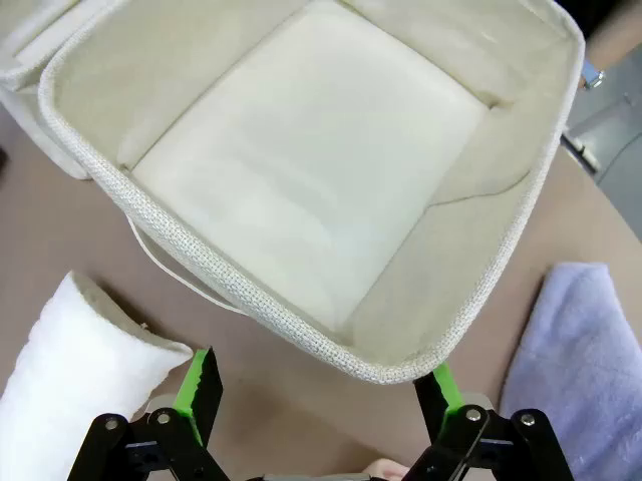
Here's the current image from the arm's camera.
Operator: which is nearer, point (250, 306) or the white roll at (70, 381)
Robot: point (250, 306)
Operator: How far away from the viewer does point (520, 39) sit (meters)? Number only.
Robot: 0.220
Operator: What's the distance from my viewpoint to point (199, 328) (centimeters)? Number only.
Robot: 23.7
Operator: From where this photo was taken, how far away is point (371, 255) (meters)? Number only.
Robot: 0.261
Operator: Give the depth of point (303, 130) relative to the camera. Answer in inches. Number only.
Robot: 10.7
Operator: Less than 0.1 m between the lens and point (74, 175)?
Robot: No
